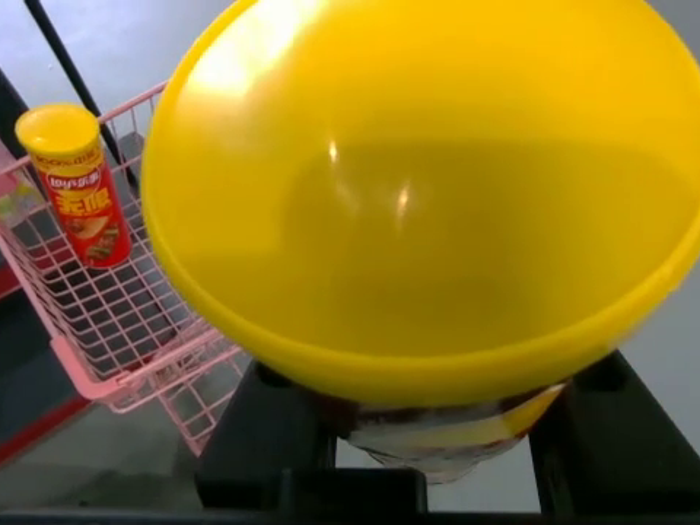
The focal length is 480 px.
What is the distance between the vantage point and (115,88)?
5.208 feet

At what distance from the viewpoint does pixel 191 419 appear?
1.03 m

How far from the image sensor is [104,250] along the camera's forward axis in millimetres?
616

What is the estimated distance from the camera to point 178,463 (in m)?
1.09

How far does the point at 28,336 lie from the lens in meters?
1.06

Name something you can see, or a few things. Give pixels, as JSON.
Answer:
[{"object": "yellow lid", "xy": [429, 190]}]

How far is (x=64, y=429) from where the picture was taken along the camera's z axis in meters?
1.09

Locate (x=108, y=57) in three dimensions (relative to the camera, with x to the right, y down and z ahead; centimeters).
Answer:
(-78.6, -67.0, 162.3)

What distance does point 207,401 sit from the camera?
1.10m

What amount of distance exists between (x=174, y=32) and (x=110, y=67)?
10.21 inches

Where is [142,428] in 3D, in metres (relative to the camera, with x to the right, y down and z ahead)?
(-0.466, 0.374, 1.108)

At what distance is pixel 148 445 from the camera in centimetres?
109.6
